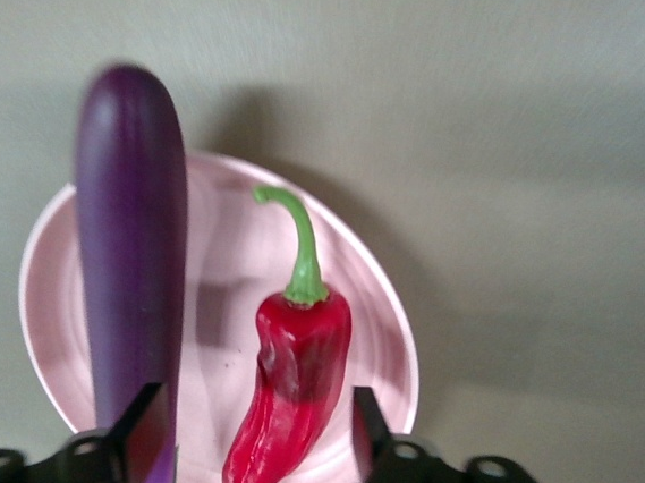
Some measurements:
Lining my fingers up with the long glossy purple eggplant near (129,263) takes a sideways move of 0.043 metres to the left.
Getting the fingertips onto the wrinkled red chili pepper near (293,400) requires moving 0.013 metres to the right, 0.004 metres up and 0.009 metres forward.
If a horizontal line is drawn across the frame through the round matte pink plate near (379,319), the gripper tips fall below it.
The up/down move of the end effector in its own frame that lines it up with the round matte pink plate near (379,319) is 0.035 metres up.
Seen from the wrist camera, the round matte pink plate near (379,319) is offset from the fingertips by 0.048 metres to the right.
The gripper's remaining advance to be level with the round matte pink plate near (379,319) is 0.016 metres.
